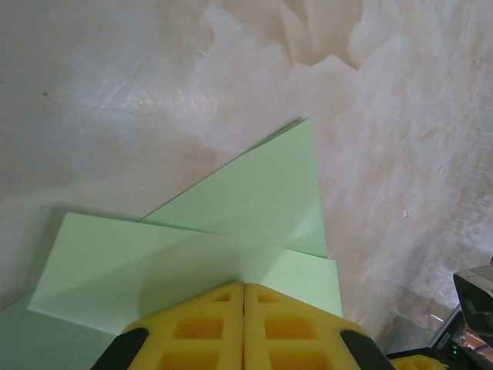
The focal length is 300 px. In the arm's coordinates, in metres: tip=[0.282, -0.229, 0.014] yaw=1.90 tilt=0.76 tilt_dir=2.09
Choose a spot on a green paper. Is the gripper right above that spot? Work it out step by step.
Green paper: pixel (36, 341)
Going straight down, the gripper lands at: (240, 295)
Offset right in the image ≈ -0.052 m
Offset up in the image ≈ 0.016 m (measured parallel to the ground, though from here the point appears below the landing spot)
Image right, in the arm's axes = (cos(yaw), sin(yaw)) = (cos(1.90), sin(1.90)) = (-0.323, 0.946)
Image up, in the arm's axes = (-sin(yaw), cos(yaw)) = (-0.946, -0.323)
Move = offset right × image right + offset up × image up = -0.052 × (-0.323, 0.946) + 0.016 × (-0.946, -0.323) = (0.002, -0.054) m
New position = tip + move = (0.282, -0.229) + (0.002, -0.054) = (0.284, -0.283) m
Distance to move = √(0.002² + (-0.054)²) = 0.054 m
Lined up (within 0.02 m)? 0.054 ≥ 0.02, so no
